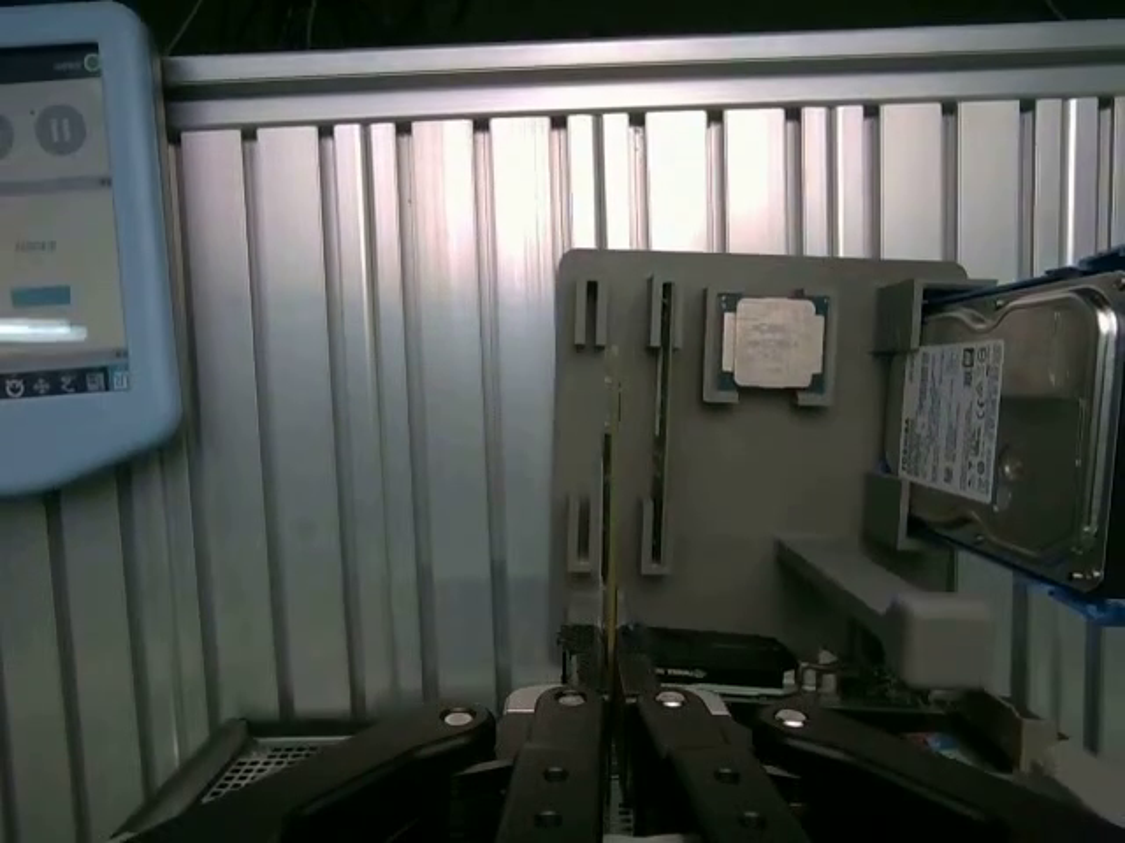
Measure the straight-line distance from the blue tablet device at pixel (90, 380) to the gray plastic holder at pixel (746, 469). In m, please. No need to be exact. approx. 0.32 m
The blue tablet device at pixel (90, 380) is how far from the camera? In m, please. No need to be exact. approx. 0.33 m
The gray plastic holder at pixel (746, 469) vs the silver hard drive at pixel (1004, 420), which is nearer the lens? the silver hard drive
